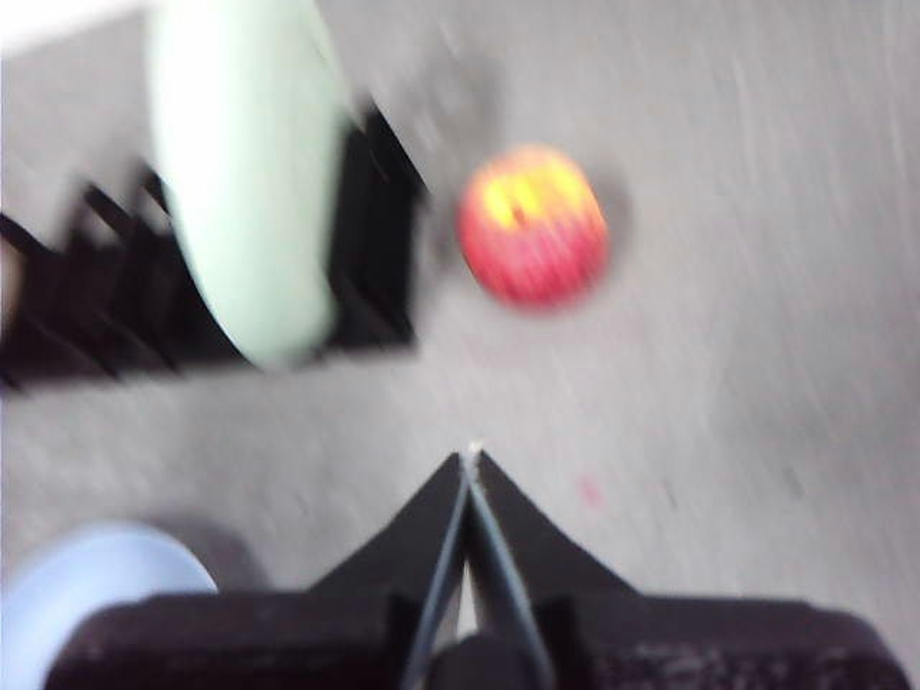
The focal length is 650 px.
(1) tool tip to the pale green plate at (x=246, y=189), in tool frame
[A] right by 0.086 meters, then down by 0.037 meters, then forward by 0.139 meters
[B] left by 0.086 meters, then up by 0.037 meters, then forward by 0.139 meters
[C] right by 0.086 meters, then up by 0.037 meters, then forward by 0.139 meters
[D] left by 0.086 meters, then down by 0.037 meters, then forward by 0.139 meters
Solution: B
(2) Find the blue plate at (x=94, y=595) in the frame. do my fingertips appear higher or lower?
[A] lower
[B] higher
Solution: B
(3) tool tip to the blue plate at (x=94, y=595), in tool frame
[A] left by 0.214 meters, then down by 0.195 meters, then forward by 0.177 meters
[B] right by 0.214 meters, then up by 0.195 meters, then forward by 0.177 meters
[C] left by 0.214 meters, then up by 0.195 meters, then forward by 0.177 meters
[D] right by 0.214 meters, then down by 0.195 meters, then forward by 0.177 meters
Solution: A
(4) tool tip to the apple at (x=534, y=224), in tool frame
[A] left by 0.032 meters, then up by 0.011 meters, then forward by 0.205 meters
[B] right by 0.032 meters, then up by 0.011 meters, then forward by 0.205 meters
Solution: B
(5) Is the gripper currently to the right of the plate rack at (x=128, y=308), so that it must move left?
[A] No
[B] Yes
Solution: B
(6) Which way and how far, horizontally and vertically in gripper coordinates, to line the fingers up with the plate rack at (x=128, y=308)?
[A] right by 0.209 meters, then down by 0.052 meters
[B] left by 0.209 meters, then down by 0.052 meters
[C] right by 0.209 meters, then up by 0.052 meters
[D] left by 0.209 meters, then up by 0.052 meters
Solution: B
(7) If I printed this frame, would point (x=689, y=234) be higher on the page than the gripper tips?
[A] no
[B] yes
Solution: B
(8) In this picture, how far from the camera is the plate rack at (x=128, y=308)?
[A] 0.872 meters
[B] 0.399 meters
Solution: B
